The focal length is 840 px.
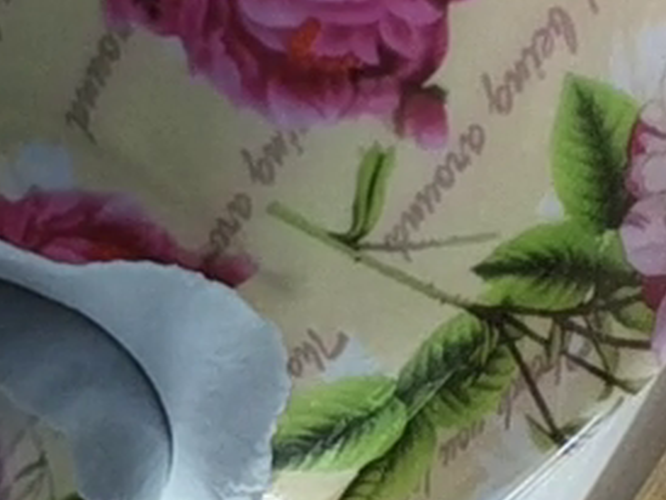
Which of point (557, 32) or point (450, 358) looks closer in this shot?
point (557, 32)

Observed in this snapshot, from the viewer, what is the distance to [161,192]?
0.291ft

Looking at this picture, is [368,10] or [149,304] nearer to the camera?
[368,10]

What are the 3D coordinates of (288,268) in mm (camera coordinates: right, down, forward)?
(-5, 2, 95)

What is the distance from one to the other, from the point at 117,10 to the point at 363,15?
0.078 ft

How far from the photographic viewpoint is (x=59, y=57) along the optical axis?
0.261 feet

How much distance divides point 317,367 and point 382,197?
2.6 cm

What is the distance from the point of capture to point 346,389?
0.344 ft

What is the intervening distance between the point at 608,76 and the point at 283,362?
51mm

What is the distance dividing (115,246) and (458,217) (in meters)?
0.039

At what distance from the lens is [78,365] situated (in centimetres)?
9.9

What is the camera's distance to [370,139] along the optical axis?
8.5cm

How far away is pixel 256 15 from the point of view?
0.077 metres

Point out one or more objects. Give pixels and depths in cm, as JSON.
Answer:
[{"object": "floral mat", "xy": [105, 120], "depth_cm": 8.4}, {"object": "dough sheet", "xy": [210, 372], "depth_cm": 10.4}]

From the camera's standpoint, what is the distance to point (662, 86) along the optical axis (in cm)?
8.1

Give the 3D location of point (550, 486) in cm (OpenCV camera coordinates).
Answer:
(3.3, 3.4, 11.8)

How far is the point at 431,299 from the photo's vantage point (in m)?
0.096

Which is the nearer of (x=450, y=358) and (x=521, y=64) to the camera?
(x=521, y=64)
